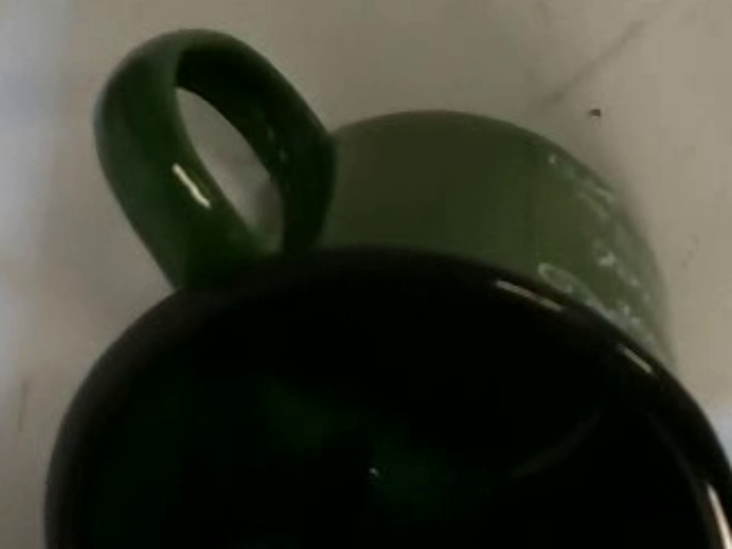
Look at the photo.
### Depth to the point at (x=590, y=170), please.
22.4 cm

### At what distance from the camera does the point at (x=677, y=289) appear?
23.8 cm

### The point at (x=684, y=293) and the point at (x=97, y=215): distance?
10.6 cm

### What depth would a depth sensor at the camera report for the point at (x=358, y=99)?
23.1 cm

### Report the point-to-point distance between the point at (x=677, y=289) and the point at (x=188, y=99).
9.2 cm

